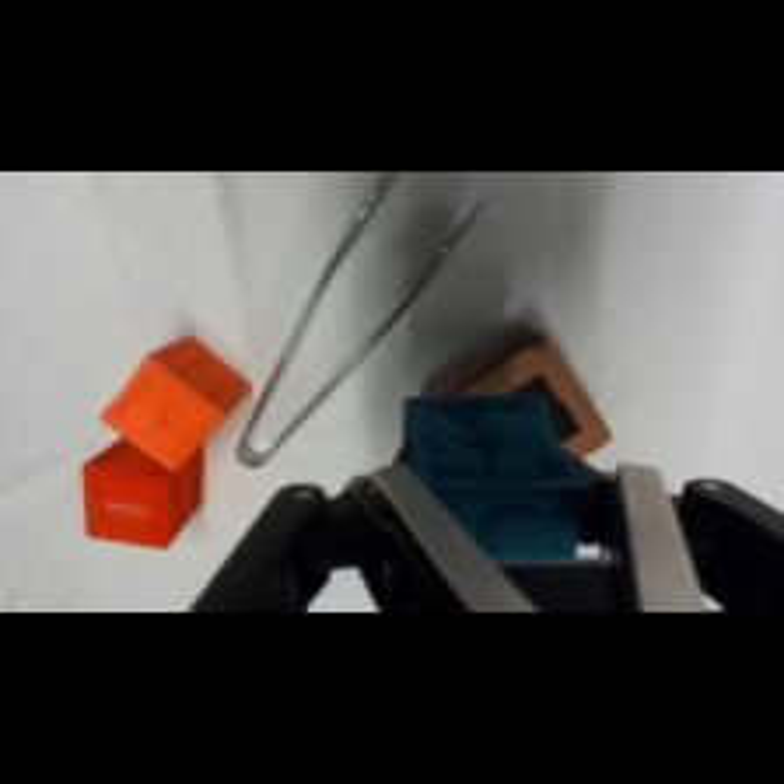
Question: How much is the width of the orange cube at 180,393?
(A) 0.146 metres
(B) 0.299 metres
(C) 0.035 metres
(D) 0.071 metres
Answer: D

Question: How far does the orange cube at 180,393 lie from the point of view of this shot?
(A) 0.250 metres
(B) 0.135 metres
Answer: A

